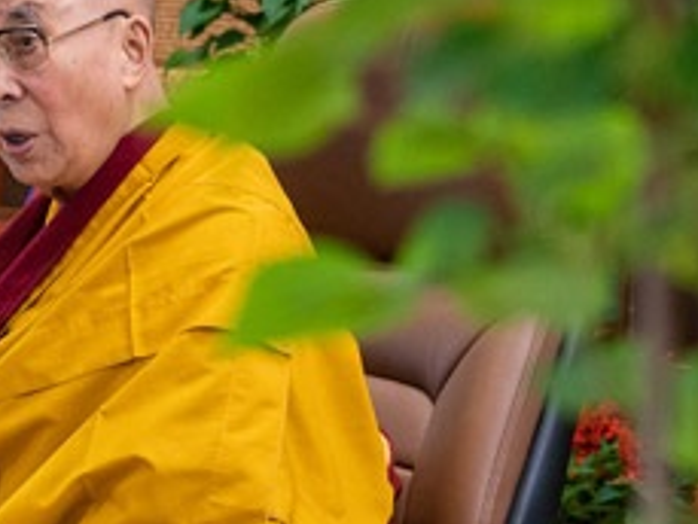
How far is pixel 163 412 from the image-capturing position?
3.00 metres

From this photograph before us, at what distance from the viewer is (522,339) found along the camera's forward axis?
3254mm

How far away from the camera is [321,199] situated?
351 cm

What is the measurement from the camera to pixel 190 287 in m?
3.10

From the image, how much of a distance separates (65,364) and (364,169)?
51 cm

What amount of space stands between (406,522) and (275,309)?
9.04ft

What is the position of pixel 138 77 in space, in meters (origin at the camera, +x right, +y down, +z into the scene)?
(-0.26, -0.23, 3.35)

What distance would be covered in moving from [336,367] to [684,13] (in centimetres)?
255

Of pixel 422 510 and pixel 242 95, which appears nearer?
pixel 242 95

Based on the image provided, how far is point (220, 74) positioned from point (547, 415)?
2.70 metres

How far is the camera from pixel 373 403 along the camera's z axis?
346cm

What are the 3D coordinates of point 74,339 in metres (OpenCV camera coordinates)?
(-0.31, 0.09, 3.13)

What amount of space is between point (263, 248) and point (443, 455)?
1.16 ft

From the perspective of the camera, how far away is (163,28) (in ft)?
17.3

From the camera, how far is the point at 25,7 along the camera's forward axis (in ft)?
10.9

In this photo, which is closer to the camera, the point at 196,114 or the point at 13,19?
the point at 196,114

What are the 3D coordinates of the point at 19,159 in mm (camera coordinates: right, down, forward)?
(-398, -123, 3303)

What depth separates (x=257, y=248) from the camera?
124 inches

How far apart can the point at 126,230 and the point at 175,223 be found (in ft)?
0.22

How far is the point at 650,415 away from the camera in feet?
1.98
